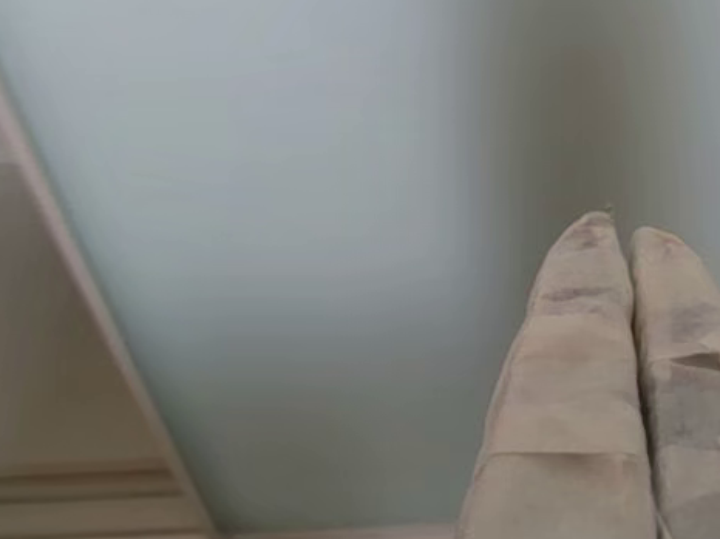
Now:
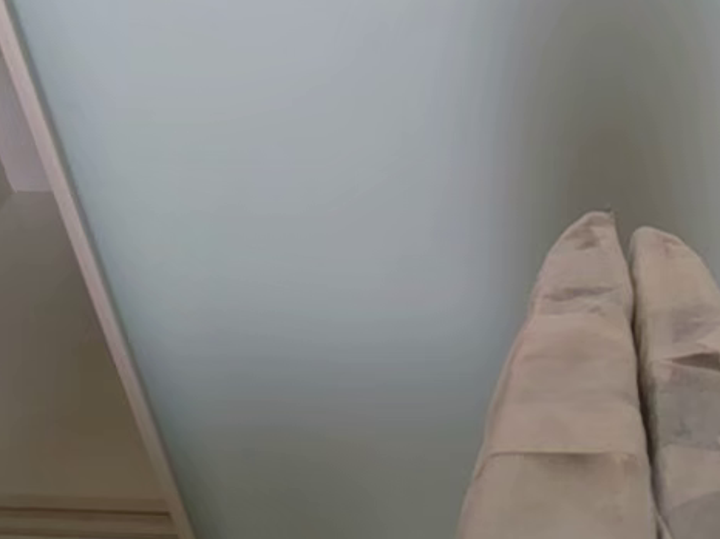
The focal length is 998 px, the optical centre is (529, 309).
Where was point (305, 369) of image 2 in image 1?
[287, 328]
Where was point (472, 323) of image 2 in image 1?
[443, 272]
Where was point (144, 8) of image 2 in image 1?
out of view
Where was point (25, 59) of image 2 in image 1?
out of view
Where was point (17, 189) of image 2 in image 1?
out of view
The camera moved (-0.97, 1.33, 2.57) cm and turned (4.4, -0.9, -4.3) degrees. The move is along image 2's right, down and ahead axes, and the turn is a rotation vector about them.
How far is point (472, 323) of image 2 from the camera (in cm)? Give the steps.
Same point in image 1: (443, 272)
Lens distortion: small
Corrected for the turn = (443, 272) rotated by (-4.4, 0.9, 4.3) degrees = (459, 343)
Disparity in y = 343 - 323 = 20 px
Pixels from centre = 343 - 309 = 34 px
Depth = (focal length * move down - pixels from centre * move ahead) / disparity = (998 * 1.33 - 34 * 2.57) / 20 = (1327.34 - 87.38) / 20 = 1239.96 / 20 = 62.0 cm
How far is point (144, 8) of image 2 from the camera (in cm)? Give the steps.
Same point in image 1: out of view, so can't triangulate
Depth by eye ~ 50.8 cm
